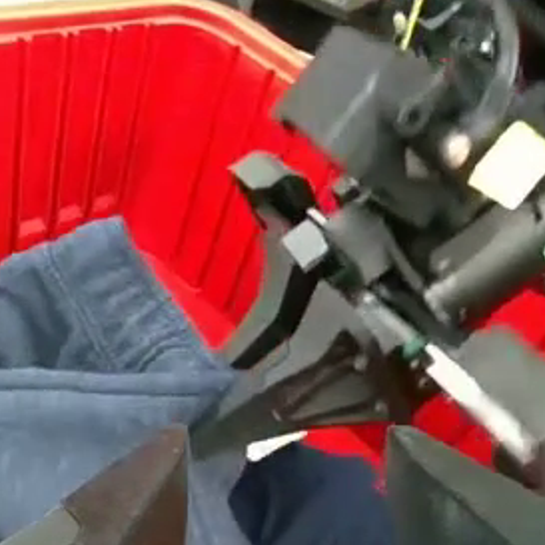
Prompt: how wide would u say the white tag at (512,168) is
I need it in m.
Response: Looks like 0.022 metres.

